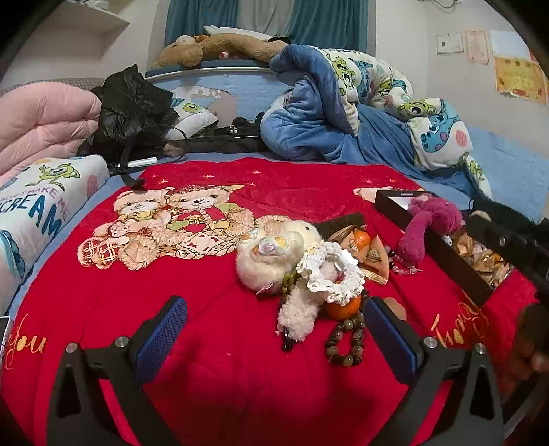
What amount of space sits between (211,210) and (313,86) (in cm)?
67.9

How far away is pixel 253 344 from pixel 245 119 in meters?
1.215

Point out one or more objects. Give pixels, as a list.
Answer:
- white monster-print pillow (41, 206)

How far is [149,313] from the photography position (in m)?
0.165

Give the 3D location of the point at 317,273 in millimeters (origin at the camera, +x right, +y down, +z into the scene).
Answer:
(34, 30, 162)

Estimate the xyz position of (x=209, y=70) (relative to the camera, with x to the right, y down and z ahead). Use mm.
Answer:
(-385, -964, 908)

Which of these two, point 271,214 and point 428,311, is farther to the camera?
point 271,214

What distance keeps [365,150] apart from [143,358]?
0.923 meters

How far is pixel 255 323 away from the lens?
0.177 metres

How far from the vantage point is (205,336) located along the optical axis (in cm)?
15.8

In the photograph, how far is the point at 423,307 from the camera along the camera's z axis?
7.56 inches

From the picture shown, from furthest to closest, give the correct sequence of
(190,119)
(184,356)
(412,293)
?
(190,119), (412,293), (184,356)

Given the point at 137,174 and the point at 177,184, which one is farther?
the point at 137,174

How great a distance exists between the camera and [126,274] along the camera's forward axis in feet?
0.651

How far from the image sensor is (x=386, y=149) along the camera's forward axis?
779 mm

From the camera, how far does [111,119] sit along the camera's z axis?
538 mm

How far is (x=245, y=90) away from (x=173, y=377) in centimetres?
131.9

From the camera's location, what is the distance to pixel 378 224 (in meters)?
0.362
